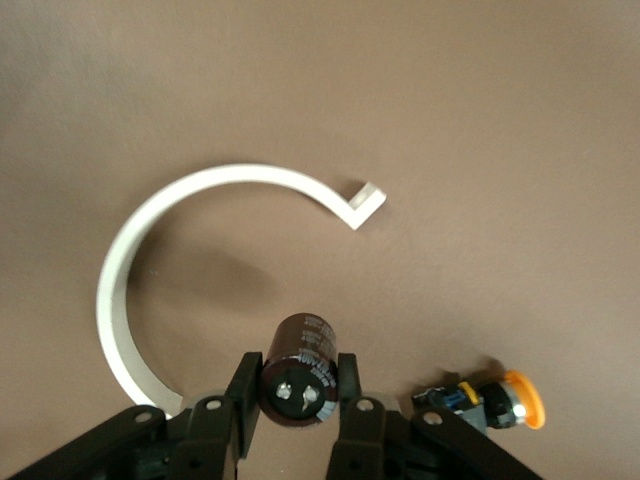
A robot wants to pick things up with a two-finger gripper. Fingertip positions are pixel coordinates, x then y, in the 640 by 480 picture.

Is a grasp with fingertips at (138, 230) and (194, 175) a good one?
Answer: No

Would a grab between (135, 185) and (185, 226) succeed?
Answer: Yes

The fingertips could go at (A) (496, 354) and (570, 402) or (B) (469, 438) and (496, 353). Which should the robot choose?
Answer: B

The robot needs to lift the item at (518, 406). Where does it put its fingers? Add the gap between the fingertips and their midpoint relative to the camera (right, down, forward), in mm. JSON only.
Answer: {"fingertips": [[472, 364], [472, 430]], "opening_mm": 51, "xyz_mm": [103, 106, 266]}

